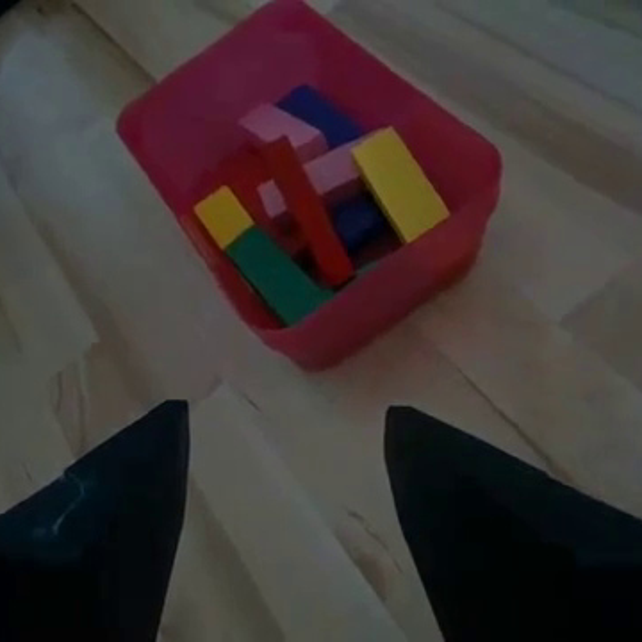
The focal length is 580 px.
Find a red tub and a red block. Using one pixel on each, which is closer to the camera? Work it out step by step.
Red tub: pixel (282, 50), depth ≈ 34.3 cm
Red block: pixel (307, 207), depth ≈ 28.2 cm
Comparison: 28.2 < 34.3
Closer to the camera: red block
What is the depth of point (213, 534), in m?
0.28
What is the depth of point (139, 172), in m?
0.41
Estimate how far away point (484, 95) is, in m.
0.33
